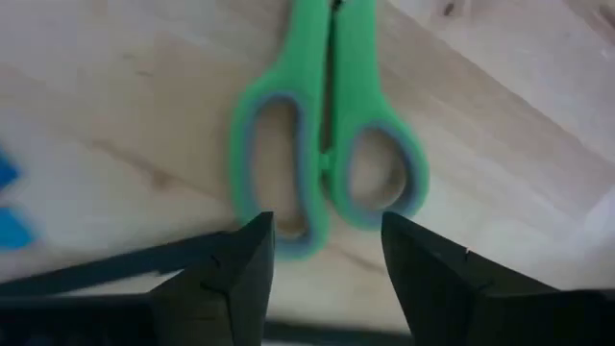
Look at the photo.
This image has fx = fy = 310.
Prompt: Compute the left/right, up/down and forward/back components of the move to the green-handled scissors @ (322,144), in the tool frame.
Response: left by 0.2 in, up by 1.0 in and forward by 0.5 in

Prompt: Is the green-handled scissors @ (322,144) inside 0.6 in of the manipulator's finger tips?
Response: no

